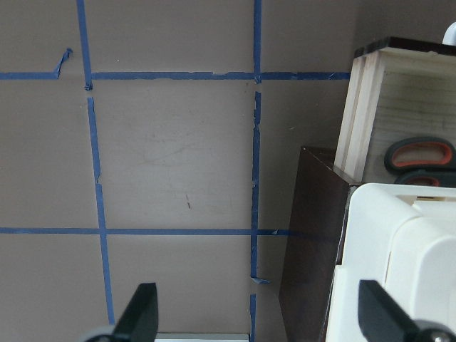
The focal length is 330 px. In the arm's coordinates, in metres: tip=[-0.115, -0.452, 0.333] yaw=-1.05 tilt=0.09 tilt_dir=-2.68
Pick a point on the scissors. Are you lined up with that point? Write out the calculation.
Scissors: pixel (423, 159)
Spot straight below the gripper: (240, 165)
Gap right in the picture ≈ 0.200 m
Gap up in the picture ≈ 0.023 m
Picture right, in the arm's axes = (cos(yaw), sin(yaw)) = (cos(-1.05), sin(-1.05)) = (0.498, -0.867)
Picture up, in the arm's axes = (-sin(yaw), cos(yaw)) = (0.867, 0.498)
Move = gap right × picture right + gap up × picture up = 0.200 × (0.498, -0.867) + 0.023 × (0.867, 0.498) = (0.120, -0.162) m
Goal = tip + move = (-0.115, -0.452) + (0.120, -0.162) = (0.005, -0.614) m
Length of the move = √(0.120² + (-0.162)²) = 0.202 m
Lined up (within 0.02 m)? 0.202 ≥ 0.02, so no
